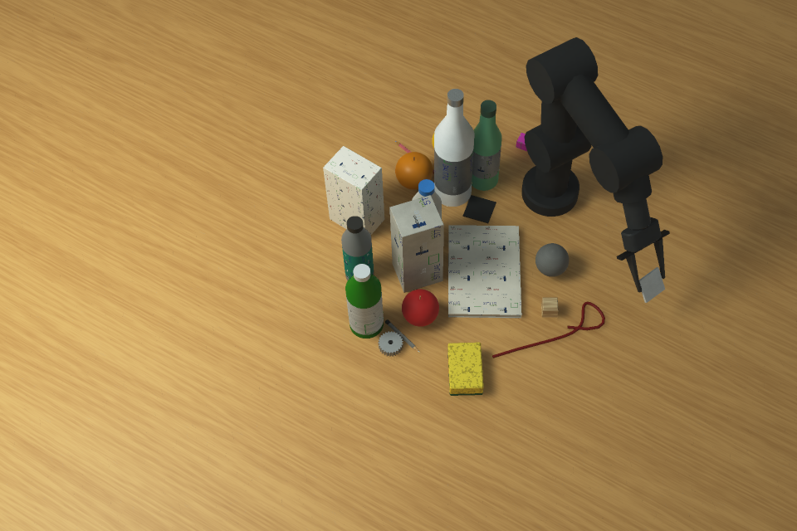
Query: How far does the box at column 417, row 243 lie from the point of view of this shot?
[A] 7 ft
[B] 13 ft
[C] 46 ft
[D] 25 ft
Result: [A]
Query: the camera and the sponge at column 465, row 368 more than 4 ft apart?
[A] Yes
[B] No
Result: [A]
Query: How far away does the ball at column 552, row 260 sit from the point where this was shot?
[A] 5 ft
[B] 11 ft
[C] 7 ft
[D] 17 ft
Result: [C]
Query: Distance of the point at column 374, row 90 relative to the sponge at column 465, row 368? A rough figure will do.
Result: 2 ft
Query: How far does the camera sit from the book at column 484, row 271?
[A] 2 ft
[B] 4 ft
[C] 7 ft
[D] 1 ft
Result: [C]
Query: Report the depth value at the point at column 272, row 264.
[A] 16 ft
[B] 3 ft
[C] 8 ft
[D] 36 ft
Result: [C]
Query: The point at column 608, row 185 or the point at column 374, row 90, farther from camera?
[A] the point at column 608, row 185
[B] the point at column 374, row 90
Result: [B]
